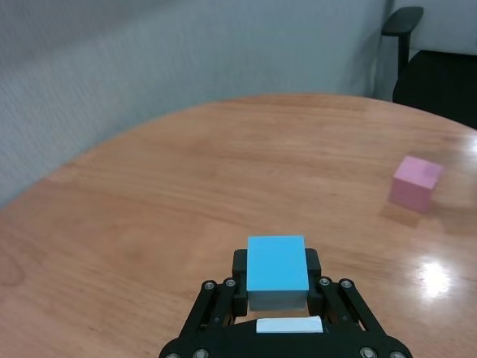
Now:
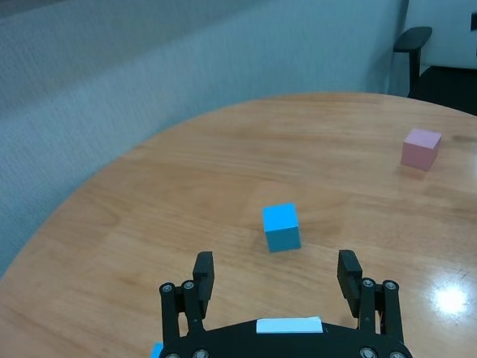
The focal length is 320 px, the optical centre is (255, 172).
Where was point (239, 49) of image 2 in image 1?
[199, 36]
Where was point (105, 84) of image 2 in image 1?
[11, 88]
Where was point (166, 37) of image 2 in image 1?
[97, 25]
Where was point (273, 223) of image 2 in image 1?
hidden
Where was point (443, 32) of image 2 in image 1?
[435, 13]
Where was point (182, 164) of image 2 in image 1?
[117, 192]
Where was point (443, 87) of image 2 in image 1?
[433, 74]
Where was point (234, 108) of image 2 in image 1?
[190, 112]
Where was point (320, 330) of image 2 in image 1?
on the gripper
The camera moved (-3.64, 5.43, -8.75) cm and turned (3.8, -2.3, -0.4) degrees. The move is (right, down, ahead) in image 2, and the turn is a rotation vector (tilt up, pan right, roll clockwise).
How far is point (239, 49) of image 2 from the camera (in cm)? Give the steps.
In image 1: (199, 36)
Lens distortion: small
With the camera's turn undone = (199, 36) rotated by (-3.8, 2.3, 0.4) degrees = (214, 61)
Disparity in x = 214 − 239 = -25 px
Pixels from centre = 214 − 255 = -41 px
Depth = (focal length × move right − pixels from centre × move ahead) ÷ disparity = (320 × (-3.64) − (-41) × (-8.75)) ÷ (-25) = (-1164.8 − 358.75) ÷ (-25) = -1523.55 ÷ (-25) = 60.9 cm
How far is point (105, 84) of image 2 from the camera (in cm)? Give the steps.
In image 1: (11, 88)
Lens distortion: small
With the camera's turn undone = (11, 88) rotated by (-3.8, 2.3, 0.4) degrees = (35, 111)
Disparity in x = 35 − 105 = -70 px
Pixels from centre = 35 − 255 = -220 px
Depth = (focal length × move right − pixels from centre × move ahead) ÷ disparity = (320 × (-3.64) − (-220) × (-8.75)) ÷ (-70) = (-1164.8 − 1925) ÷ (-70) = -3089.8 ÷ (-70) = 44.1 cm
